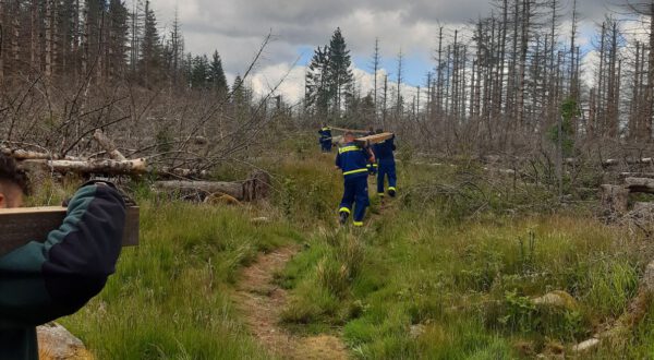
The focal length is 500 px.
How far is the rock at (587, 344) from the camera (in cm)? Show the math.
Endpoints: (572, 350), (599, 339)
Real size ≈ 22.4 cm
Apparent size = √((599 - 572)² + (350 - 339)²) = 29 px
Distance from the camera = focal length × real size / apparent size = 500 × 22.4 / 29 = 386.2 cm
